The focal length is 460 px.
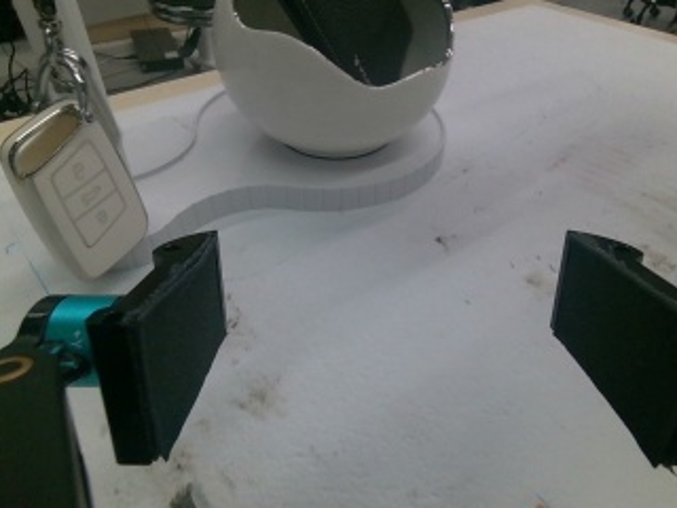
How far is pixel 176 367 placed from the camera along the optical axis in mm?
81

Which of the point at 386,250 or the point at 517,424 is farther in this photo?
the point at 386,250

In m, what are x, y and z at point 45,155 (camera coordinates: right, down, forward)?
(-0.110, -0.037, 0.173)

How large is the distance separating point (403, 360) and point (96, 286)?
14.5 cm

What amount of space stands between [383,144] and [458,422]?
0.168m

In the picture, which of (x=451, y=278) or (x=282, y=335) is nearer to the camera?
(x=282, y=335)

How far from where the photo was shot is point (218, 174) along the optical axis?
26.4 centimetres

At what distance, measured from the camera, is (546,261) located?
23.8 cm

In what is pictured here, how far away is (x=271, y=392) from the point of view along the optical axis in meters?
0.178

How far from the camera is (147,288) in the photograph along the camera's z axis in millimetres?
78

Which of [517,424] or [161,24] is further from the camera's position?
[161,24]

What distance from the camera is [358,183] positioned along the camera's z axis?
263 millimetres

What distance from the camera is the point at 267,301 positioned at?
21.2 centimetres

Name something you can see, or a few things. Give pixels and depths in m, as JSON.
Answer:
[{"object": "key fob", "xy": [75, 191], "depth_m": 0.187}]

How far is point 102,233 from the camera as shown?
20.2 cm

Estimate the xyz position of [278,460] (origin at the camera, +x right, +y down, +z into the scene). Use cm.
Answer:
(-2.1, 7.1, 15.9)

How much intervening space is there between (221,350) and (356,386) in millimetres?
58

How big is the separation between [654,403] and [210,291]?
84 millimetres
